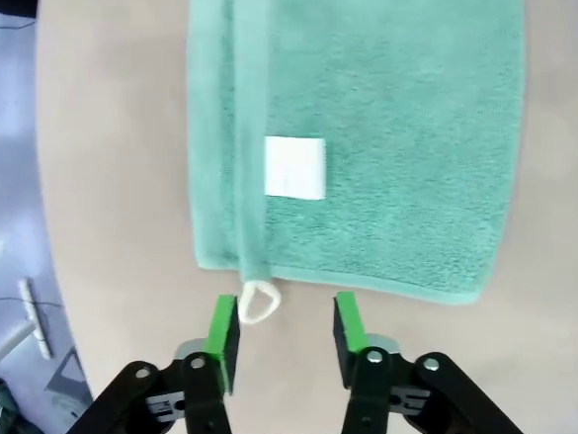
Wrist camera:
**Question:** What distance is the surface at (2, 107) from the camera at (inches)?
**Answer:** 45.7 in.

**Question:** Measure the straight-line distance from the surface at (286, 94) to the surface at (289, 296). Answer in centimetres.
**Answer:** 12.1 cm.

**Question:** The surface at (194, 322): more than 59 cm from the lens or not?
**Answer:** No.

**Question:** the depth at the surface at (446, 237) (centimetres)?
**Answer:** 19.3 cm.

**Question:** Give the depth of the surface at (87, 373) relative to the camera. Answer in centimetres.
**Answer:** 28.0 cm.

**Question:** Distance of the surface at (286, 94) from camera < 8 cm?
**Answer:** No.

